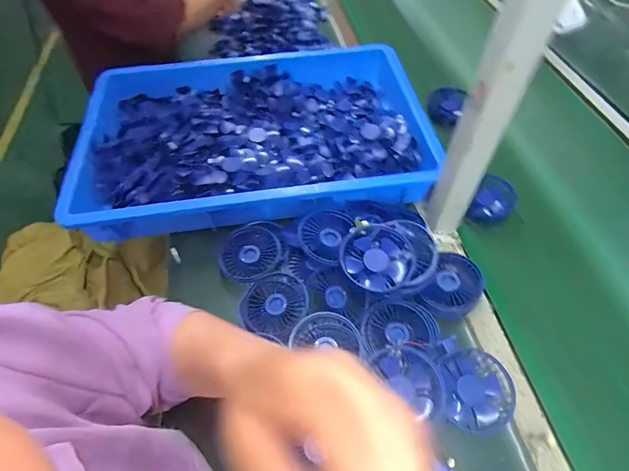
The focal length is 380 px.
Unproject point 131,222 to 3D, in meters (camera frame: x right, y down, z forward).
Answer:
(-0.259, -0.019, 0.535)

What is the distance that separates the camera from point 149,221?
0.542 meters

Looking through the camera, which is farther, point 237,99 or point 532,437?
point 237,99

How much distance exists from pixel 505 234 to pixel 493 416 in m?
0.341

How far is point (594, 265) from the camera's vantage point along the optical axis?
609 mm

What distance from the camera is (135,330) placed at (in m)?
0.345

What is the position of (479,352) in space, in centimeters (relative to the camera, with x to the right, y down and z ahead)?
(19.7, 13.9, 45.3)

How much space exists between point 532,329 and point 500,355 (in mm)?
228

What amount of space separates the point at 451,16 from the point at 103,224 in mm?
1418

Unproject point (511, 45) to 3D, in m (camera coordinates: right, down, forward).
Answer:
(0.181, -0.175, 0.348)

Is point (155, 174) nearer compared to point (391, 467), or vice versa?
point (391, 467)

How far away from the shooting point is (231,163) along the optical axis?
591 mm

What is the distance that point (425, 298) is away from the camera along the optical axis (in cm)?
46.6

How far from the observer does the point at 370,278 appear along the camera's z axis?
1.504ft

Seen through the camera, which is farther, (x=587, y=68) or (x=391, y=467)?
(x=587, y=68)

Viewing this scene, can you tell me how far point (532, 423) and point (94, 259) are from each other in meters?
0.880

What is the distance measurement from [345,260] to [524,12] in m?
0.297

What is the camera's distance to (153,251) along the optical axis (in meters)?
0.875

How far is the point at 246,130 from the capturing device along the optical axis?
0.666 meters

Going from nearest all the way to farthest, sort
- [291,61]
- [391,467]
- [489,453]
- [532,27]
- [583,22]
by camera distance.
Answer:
1. [391,467]
2. [532,27]
3. [489,453]
4. [291,61]
5. [583,22]

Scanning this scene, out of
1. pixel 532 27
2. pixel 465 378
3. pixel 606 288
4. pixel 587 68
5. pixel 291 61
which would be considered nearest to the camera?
pixel 532 27

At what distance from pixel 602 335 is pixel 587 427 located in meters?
0.144

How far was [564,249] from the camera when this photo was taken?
2.062 ft
